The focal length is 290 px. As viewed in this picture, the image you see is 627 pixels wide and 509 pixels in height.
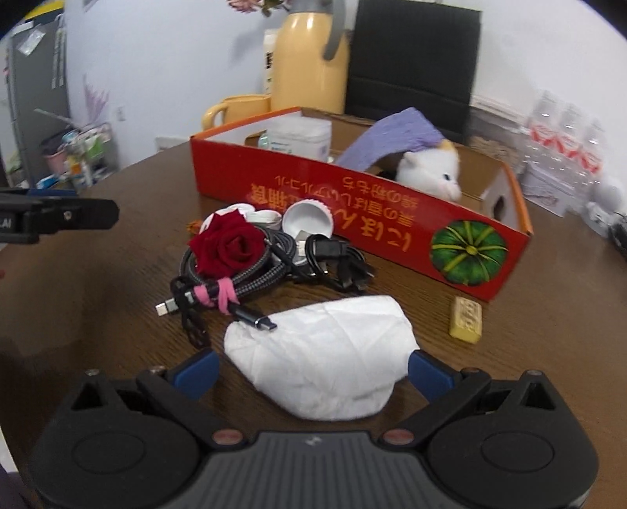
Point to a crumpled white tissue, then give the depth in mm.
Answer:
(321, 358), 135 mm

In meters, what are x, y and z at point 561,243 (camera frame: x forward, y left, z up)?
(0.316, -0.368, 0.059)

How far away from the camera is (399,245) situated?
224mm

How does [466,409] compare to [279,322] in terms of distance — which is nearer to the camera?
[466,409]

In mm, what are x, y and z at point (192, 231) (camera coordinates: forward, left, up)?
(251, 114, 48)

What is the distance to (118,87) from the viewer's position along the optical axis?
1.016 m

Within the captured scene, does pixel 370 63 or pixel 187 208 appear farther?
pixel 370 63

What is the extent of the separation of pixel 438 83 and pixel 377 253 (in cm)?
42.0

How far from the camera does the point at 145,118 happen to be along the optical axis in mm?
1056

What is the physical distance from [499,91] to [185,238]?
0.655 m

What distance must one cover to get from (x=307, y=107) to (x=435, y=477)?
0.523 m

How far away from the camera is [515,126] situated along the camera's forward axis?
0.351 metres

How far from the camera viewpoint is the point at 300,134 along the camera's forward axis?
0.267 meters

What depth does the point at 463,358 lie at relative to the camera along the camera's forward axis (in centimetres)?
17.4

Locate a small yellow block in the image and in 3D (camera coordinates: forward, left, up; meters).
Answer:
(466, 320), at (0.181, -0.105, -0.026)

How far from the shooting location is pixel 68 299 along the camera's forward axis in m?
0.183

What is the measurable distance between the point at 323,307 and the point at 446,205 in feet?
0.370

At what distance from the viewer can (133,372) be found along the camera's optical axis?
149 millimetres

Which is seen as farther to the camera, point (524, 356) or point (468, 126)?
point (468, 126)
